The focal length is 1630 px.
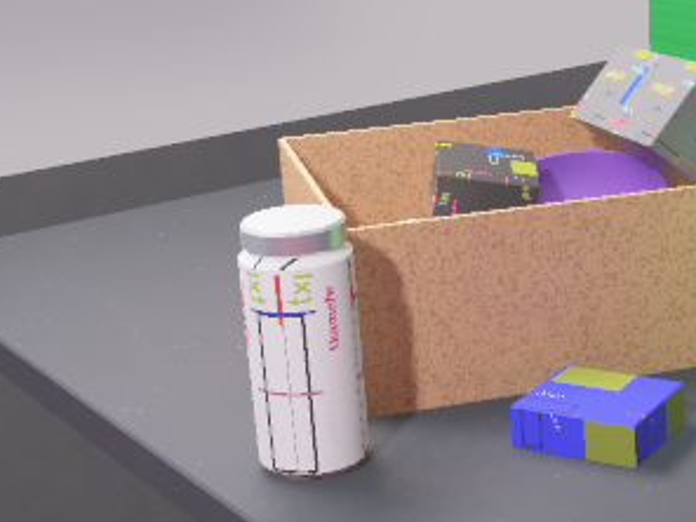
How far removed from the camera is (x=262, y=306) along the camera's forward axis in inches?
35.29

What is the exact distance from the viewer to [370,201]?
1234mm

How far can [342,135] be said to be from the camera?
121.6cm

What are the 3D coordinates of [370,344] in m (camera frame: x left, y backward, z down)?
(-0.014, -0.990, 0.050)

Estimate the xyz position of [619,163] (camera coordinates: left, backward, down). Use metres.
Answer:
(-0.192, -1.146, -0.069)

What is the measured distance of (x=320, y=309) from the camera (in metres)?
0.892

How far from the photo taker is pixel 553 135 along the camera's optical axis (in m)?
1.246

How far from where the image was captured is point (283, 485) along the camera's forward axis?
923 millimetres

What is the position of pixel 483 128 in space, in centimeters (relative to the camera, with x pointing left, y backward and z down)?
(-10.2, -123.4, -10.1)

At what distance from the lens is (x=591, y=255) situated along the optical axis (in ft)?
3.283

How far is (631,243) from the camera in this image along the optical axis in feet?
3.292

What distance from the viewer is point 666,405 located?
0.926 meters
